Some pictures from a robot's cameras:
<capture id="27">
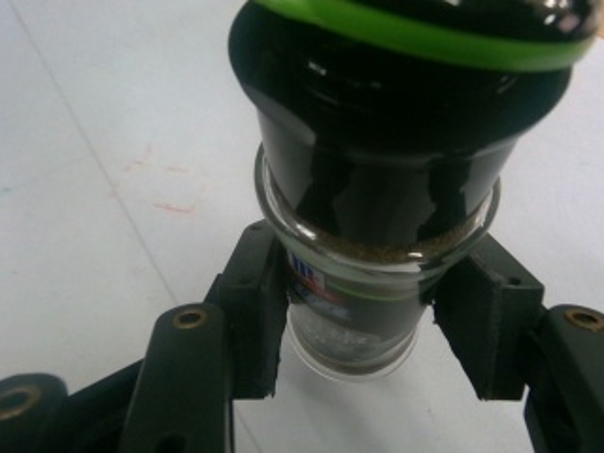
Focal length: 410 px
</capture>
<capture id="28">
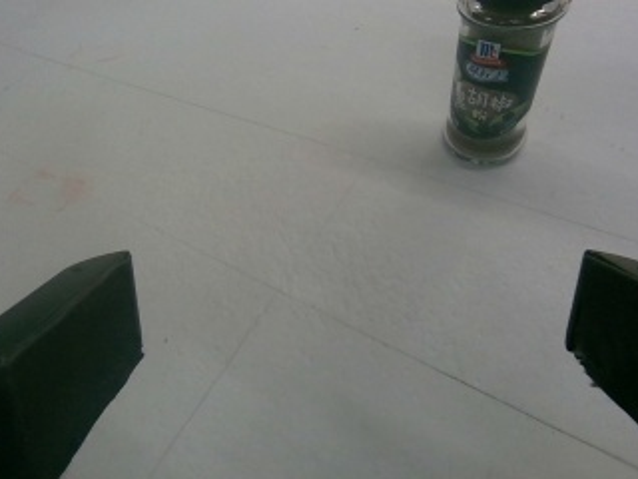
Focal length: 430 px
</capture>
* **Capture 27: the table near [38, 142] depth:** 8.6 inches
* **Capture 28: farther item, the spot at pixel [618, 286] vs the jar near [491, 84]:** The jar near [491, 84]
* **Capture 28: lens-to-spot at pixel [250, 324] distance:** 7.7 inches
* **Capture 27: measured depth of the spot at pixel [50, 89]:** 9.6 inches
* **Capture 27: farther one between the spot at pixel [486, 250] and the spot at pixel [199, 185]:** The spot at pixel [199, 185]
